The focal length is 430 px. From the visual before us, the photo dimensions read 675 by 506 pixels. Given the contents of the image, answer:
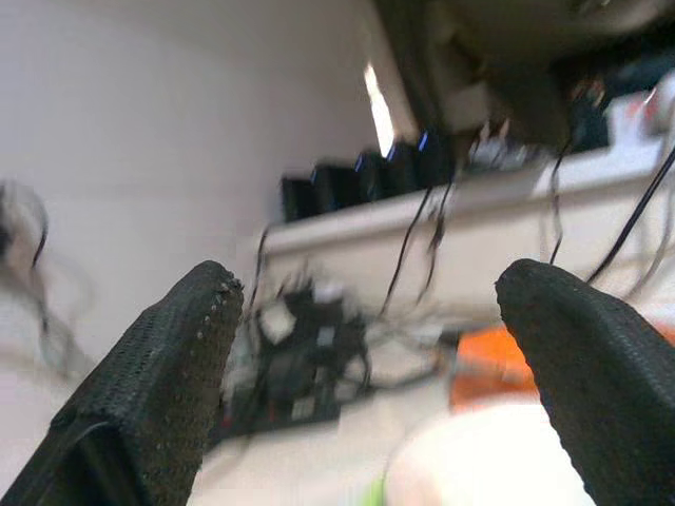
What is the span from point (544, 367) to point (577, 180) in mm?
524

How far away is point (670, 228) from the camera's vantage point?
502 mm

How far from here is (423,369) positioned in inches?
21.55

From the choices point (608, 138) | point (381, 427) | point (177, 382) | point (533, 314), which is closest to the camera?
point (177, 382)

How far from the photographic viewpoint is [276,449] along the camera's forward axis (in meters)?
0.434

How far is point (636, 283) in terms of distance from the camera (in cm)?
53.4

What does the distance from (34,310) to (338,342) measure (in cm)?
39.2

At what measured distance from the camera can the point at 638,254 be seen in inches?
20.59

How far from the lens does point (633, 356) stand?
64 mm

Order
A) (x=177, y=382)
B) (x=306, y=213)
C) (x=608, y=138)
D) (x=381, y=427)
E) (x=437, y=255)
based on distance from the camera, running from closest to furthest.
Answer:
(x=177, y=382)
(x=381, y=427)
(x=608, y=138)
(x=437, y=255)
(x=306, y=213)

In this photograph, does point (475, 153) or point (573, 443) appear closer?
point (573, 443)

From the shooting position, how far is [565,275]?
0.086 metres

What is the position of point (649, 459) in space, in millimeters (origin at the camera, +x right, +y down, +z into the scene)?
(45, 30, 61)

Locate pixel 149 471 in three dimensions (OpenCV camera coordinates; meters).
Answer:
(-0.028, 0.032, 0.060)

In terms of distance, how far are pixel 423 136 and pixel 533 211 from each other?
0.777ft

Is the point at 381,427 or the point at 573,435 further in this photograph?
the point at 381,427

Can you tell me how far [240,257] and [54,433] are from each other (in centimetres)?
75.2

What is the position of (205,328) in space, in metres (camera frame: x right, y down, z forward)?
(-0.025, 0.014, 0.077)

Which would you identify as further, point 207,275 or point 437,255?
point 437,255

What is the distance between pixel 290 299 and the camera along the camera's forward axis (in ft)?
2.298

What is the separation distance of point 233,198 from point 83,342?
1.212 ft

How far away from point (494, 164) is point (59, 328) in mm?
579

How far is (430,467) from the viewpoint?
262mm
